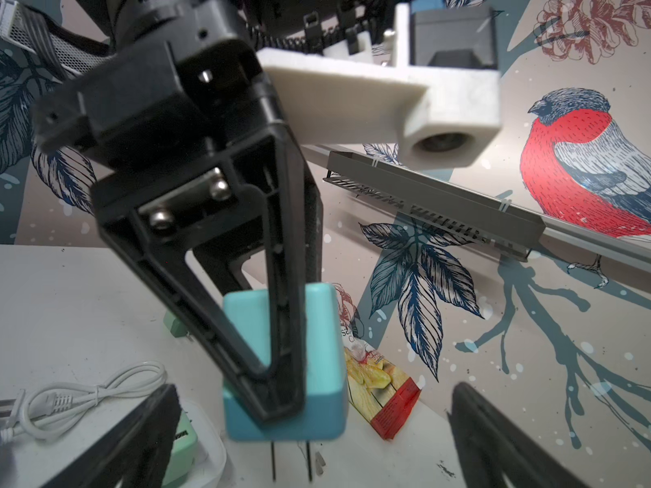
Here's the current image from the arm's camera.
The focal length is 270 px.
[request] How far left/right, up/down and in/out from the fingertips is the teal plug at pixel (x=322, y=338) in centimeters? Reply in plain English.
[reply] To touch the teal plug at pixel (x=322, y=338), the robot must shift its gripper 0.4cm right, 1.9cm up and 0.7cm forward.
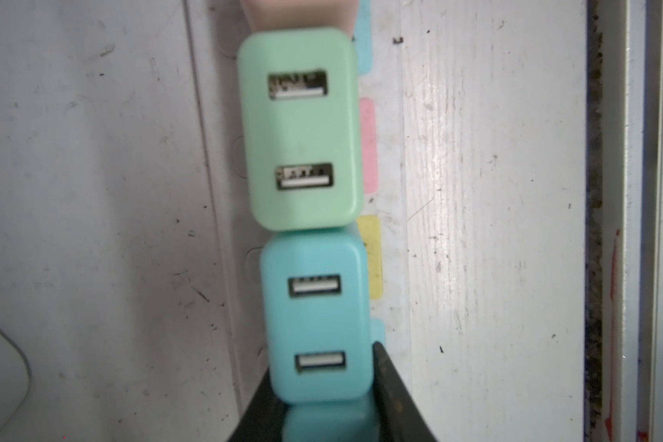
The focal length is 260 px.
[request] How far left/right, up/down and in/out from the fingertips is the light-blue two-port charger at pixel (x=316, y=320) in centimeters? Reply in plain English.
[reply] To touch the light-blue two-port charger at pixel (x=316, y=320), the robot must shift its gripper 0.3cm left, 3.7cm up and 1.8cm back.
